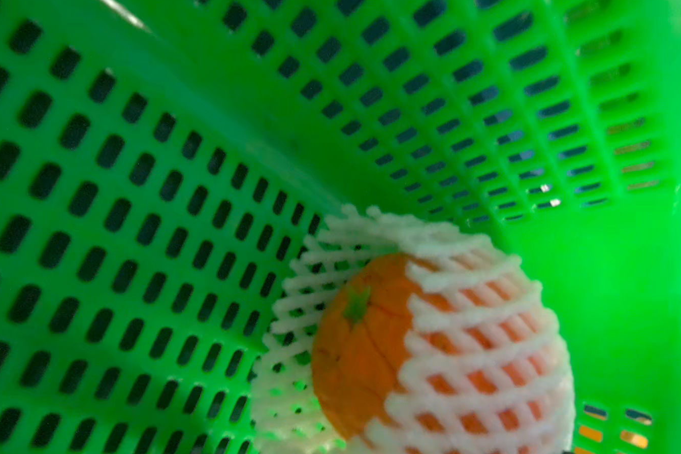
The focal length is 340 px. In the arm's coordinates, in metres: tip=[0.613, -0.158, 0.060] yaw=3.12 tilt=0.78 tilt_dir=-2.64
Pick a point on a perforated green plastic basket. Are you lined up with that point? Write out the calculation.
Perforated green plastic basket: at (160, 97)
Spot straight below the gripper: (387, 451)
Offset right in the image ≈ -0.044 m
Offset up in the image ≈ 0.088 m
Image right, in the arm's axes = (cos(yaw), sin(yaw)) = (cos(3.12), sin(3.12)) = (-1.000, 0.022)
Image up, in the arm's axes = (-sin(yaw), cos(yaw)) = (-0.022, -1.000)
Move = offset right × image right + offset up × image up = -0.044 × (-1.000, 0.022) + 0.088 × (-0.022, -1.000) = (0.042, -0.089) m
Target = tip + move = (0.613, -0.158) + (0.042, -0.089) = (0.655, -0.247) m
Distance to move = √(0.042² + (-0.089)²) = 0.098 m
Lined up (within 0.02 m)? 0.098 ≥ 0.02, so no
